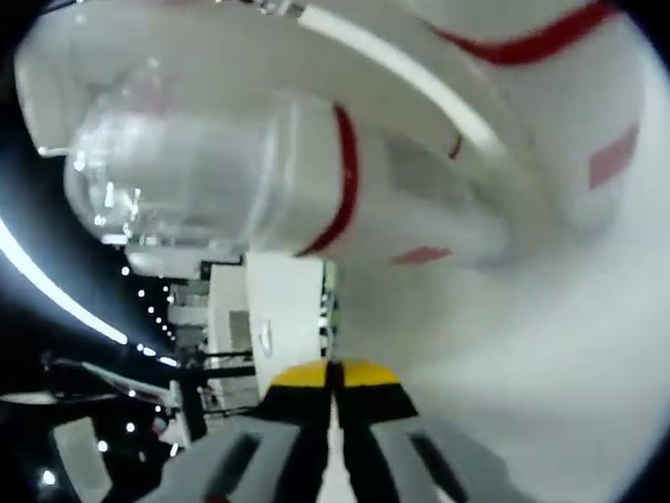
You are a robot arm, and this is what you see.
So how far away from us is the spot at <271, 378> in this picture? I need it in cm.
35.7

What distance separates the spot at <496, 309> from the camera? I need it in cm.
8.6

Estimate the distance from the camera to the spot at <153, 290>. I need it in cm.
406.9

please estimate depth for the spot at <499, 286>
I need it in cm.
8.7

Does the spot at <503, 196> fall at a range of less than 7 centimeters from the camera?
nope

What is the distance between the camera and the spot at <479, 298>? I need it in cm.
9.4

